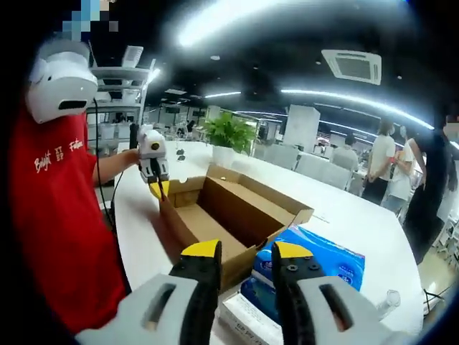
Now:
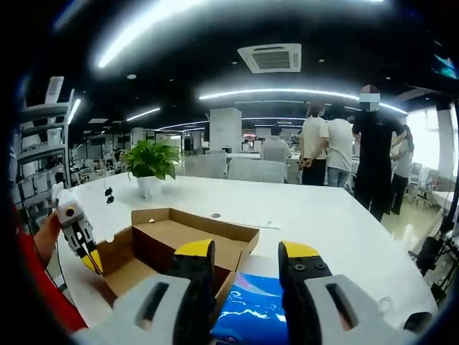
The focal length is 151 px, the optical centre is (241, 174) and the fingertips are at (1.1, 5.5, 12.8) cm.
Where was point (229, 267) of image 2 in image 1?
[284, 222]
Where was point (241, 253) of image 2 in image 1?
[294, 219]
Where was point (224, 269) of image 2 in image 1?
[279, 223]
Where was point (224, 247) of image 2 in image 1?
[281, 214]
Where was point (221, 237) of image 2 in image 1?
[279, 207]
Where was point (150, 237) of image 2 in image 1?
[223, 188]
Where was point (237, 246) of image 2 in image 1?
[291, 216]
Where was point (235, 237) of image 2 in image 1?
[291, 210]
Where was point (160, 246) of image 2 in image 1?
[230, 198]
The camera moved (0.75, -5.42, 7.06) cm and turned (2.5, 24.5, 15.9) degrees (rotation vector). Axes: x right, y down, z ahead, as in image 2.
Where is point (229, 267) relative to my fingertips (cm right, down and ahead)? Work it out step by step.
In image 1: (284, 222)
Lens distortion: too large to triangulate
Depth ≈ 21.5 cm
Right of the camera ≈ -1.9 cm
Down from the camera ≈ 15.1 cm
Offset = (right, down, depth) − fingertips = (-1.9, 15.1, 21.5) − (1.1, 5.5, 12.8) = (-3.0, 9.6, 8.7) cm
Between the fingers? no
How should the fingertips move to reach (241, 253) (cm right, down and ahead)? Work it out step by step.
In image 1: (294, 219)
Lens distortion: too large to triangulate
Depth ≈ 22.9 cm
Right of the camera ≈ 0.0 cm
Down from the camera ≈ 13.1 cm
Offset = (right, down, depth) − fingertips = (0.0, 13.1, 22.9) − (1.1, 5.5, 12.8) = (-1.1, 7.6, 10.1) cm
Between the fingers? no
